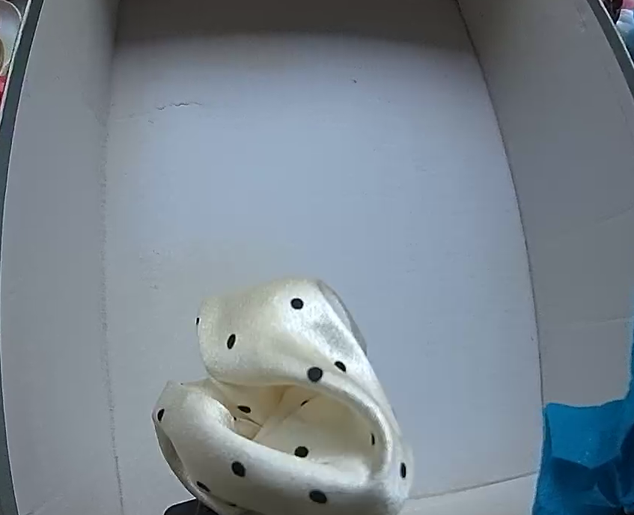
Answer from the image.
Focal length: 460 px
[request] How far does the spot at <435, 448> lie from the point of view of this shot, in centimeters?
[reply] 18.4 cm.
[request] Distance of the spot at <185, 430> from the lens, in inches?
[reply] 3.0 in.
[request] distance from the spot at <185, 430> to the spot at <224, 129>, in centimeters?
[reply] 15.8 cm.
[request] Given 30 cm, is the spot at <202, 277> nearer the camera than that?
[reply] Yes.
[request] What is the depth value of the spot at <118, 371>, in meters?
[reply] 0.171 m.
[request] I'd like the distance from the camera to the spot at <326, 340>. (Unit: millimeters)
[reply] 83 mm.
